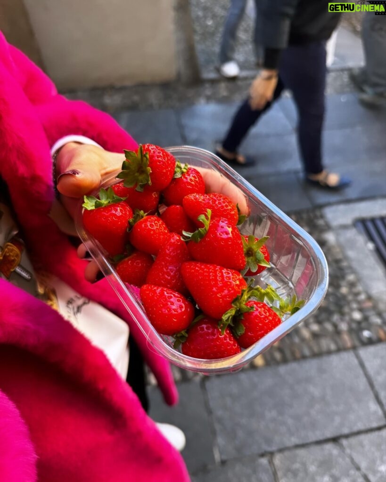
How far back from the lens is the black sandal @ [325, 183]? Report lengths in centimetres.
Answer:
Approximately 240.2 cm
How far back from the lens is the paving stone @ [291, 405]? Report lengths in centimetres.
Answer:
Approximately 170.8 cm
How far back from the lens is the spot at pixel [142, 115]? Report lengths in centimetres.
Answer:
Approximately 284.2 cm
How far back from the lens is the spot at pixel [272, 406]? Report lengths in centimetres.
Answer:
Approximately 170.7 cm
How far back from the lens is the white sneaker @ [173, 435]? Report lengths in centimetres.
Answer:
Approximately 152.1 cm
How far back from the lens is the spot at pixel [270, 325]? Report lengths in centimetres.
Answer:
Approximately 99.9 cm
